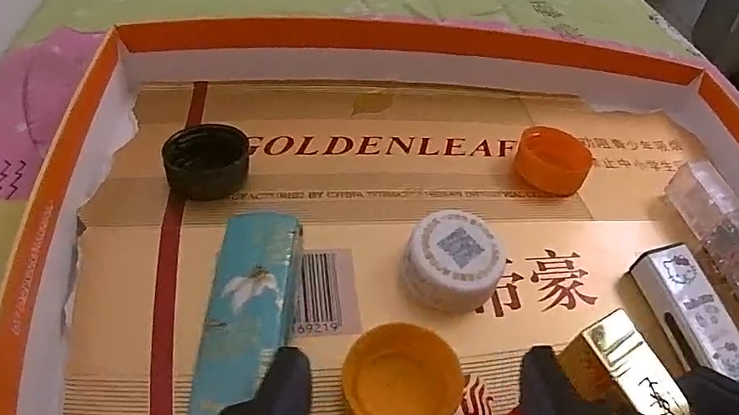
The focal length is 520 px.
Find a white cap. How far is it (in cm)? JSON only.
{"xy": [455, 258], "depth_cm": 14.7}
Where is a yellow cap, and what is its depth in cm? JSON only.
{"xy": [399, 375], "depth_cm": 12.7}
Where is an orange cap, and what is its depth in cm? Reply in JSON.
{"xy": [552, 160], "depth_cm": 20.3}
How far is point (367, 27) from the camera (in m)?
0.204
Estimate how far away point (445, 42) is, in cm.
21.6
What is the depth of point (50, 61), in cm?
20.2
